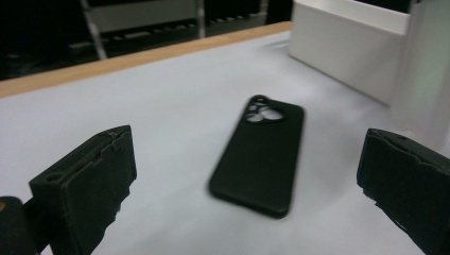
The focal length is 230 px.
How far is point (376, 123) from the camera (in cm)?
29.9
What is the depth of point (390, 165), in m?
0.077
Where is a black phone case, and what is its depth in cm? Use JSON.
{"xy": [252, 179], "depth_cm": 21.7}
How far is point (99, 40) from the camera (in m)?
1.479
